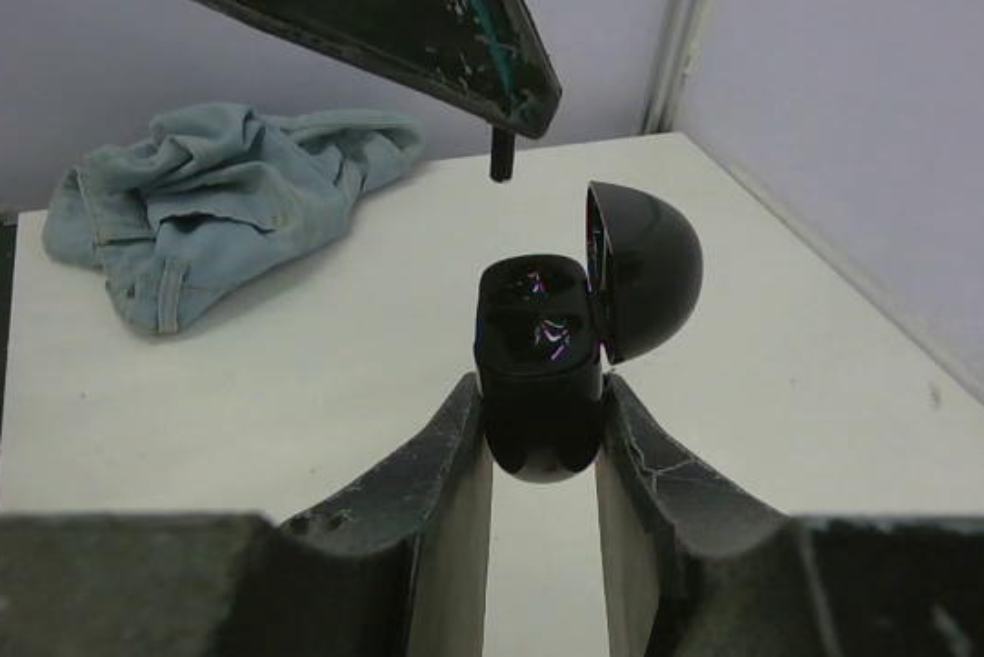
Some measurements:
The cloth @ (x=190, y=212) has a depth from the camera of 55 centimetres.
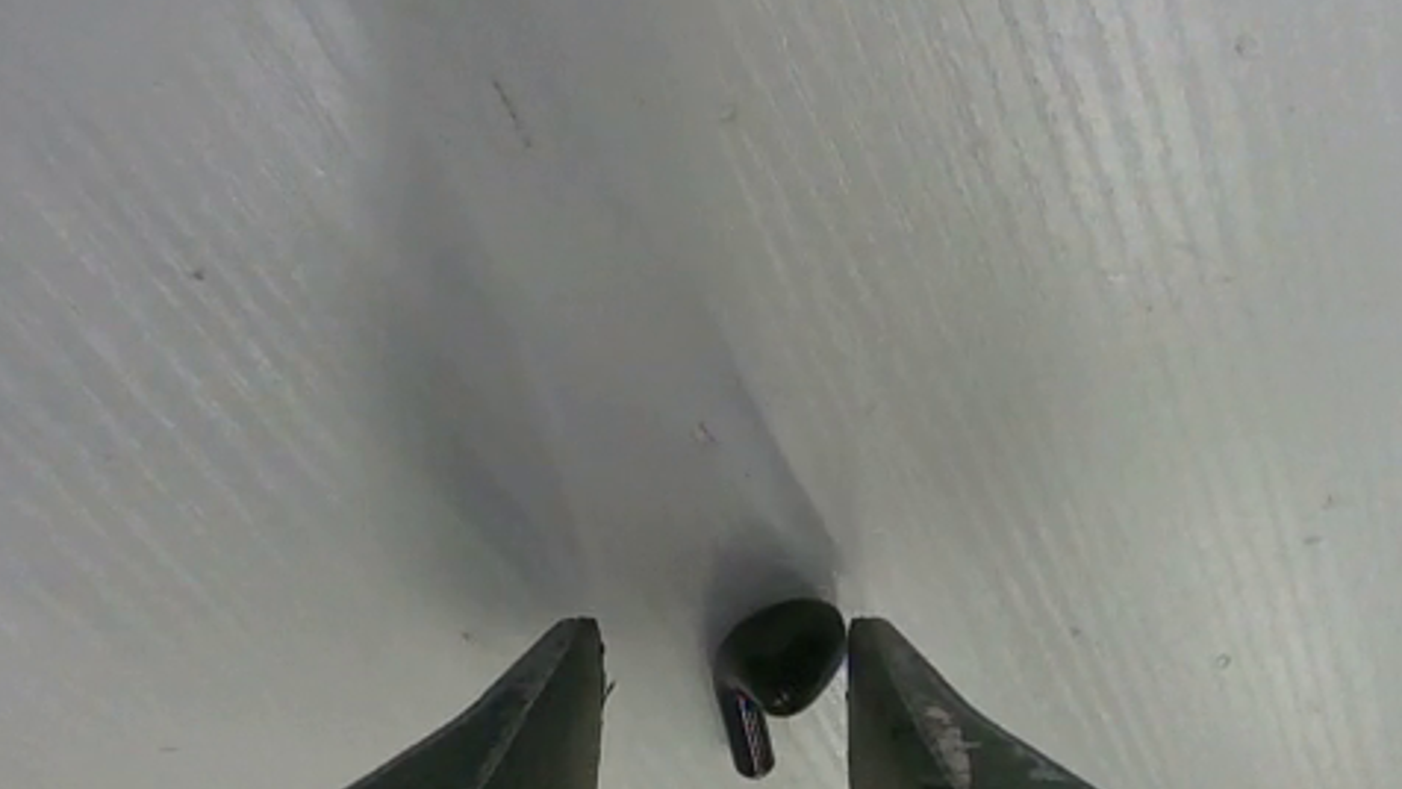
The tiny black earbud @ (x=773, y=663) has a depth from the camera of 15 centimetres.
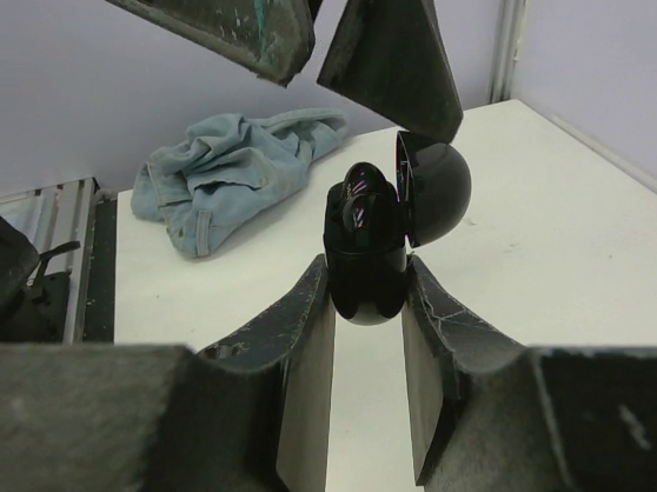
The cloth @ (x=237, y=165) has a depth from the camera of 64 centimetres.
